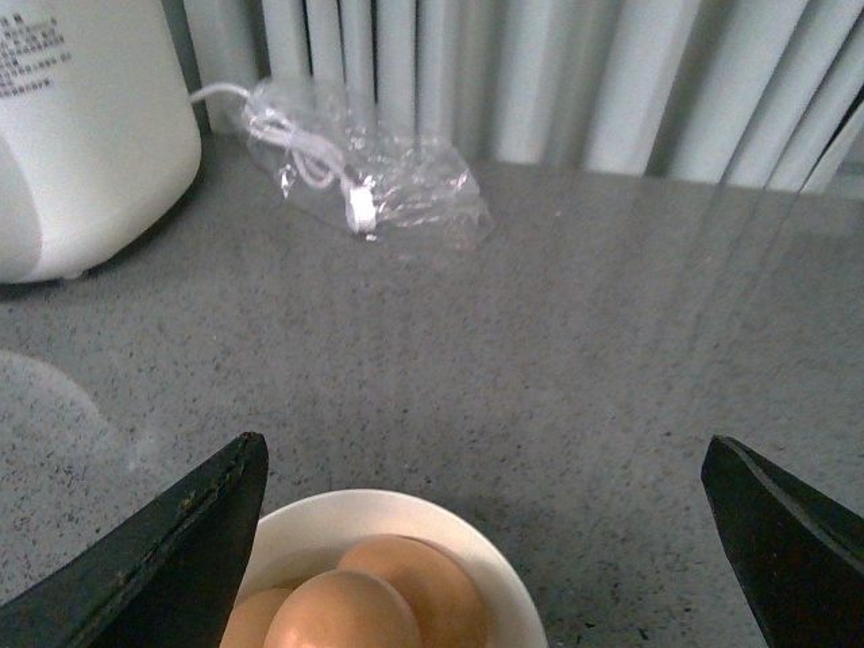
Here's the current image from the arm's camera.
Lining my fingers up with the egg at (343, 608) takes a sideways move of 30 mm left.
Lining my fingers up with the white appliance takes a sideways move of 197 mm left.
Lining my fingers up with the white bowl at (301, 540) takes a sideways move of 55 mm left.
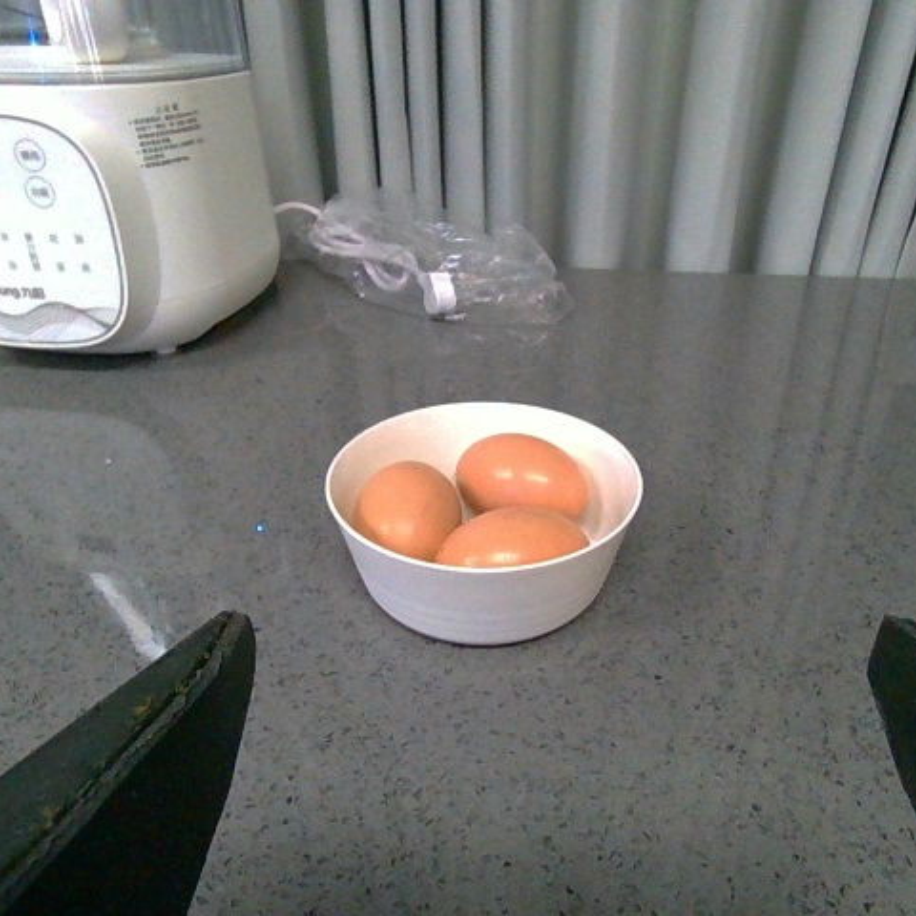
Lining my fingers up with the white bowl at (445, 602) takes a sideways move of 23 mm left.
Lining my fingers up with the white appliance takes a sideways move of 237 mm left.
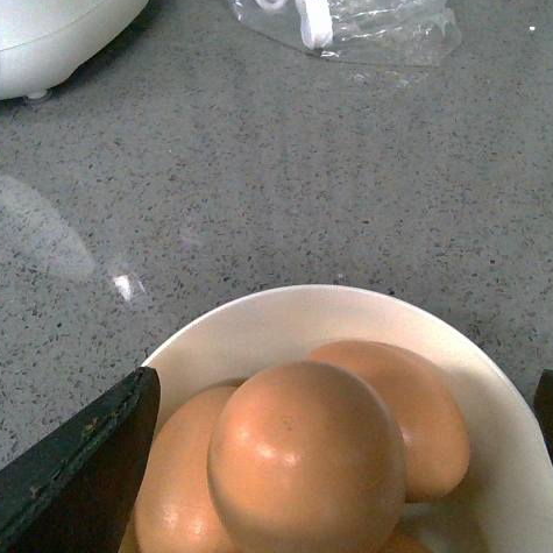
Lining my fingers up with the egg at (307, 454) takes a sideways move of 7 mm left.
Lining my fingers up with the bowl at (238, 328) takes a sideways move of 28 mm left.
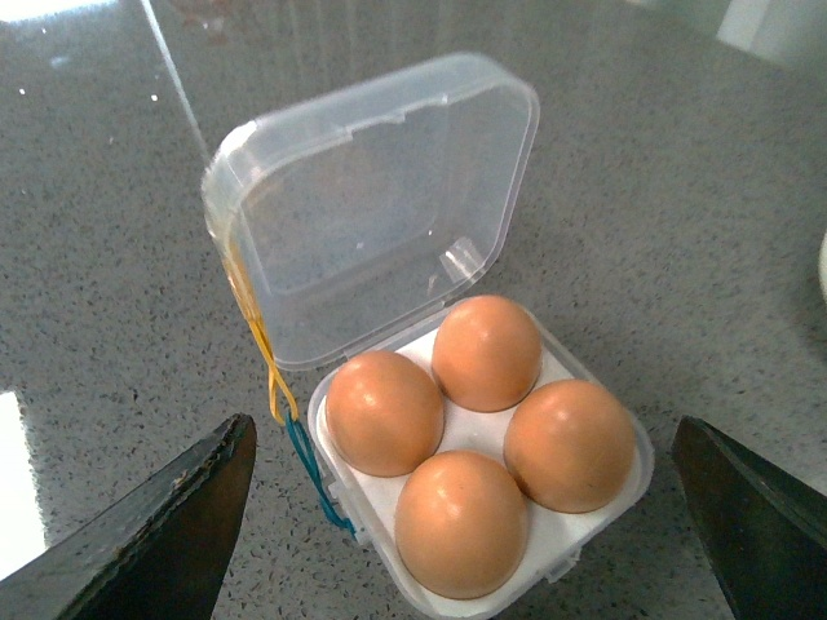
Lining my fingers up with the egg at (460, 530) takes a sideways move of 4 mm right.
